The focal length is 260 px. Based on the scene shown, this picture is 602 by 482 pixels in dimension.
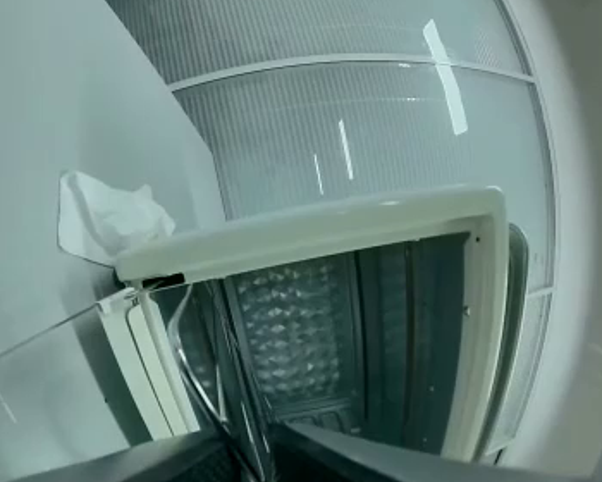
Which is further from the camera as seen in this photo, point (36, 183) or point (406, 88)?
point (406, 88)

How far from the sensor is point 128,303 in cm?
11.7

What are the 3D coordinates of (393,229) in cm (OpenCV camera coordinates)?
(5.1, -0.7, 14.8)

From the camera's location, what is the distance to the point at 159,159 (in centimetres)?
29.6

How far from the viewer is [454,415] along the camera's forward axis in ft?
0.592

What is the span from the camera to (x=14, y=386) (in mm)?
51

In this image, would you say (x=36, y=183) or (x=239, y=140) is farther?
(x=239, y=140)

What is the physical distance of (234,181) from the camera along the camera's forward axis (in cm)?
88.7

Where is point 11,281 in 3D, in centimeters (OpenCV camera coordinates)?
(-11.6, 1.0, 6.5)

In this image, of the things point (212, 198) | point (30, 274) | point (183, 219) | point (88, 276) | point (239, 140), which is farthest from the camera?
point (239, 140)

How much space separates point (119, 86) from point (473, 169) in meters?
1.219

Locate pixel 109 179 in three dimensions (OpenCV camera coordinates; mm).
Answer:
(-142, -53, 166)

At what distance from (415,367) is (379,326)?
10.8 cm

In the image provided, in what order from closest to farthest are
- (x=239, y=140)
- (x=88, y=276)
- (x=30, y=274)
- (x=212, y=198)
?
(x=30, y=274), (x=88, y=276), (x=212, y=198), (x=239, y=140)

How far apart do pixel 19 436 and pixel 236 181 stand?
0.897 metres

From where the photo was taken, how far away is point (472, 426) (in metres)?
0.173

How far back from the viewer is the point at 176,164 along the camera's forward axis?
37.2cm

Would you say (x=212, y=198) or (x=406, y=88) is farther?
(x=406, y=88)

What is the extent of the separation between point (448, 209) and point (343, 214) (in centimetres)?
6.7

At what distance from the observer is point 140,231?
6.30 inches

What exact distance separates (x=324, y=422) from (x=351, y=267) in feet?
0.850

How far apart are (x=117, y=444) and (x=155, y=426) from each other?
0.027 metres

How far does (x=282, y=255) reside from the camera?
13.8cm
